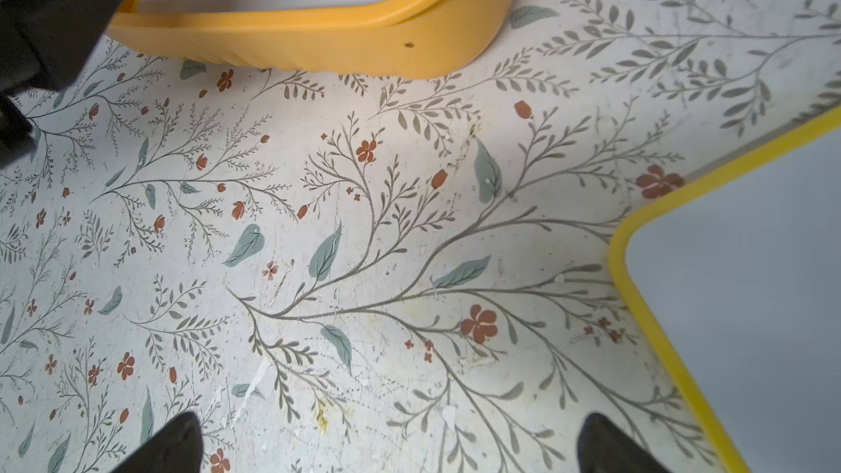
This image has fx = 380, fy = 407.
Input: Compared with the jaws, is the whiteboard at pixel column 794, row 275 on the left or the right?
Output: I'm going with right.
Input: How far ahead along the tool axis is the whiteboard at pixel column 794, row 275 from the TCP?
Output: Still 48 millimeters.
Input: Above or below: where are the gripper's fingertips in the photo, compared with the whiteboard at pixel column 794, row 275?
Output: In the photo, the gripper's fingertips are below the whiteboard at pixel column 794, row 275.
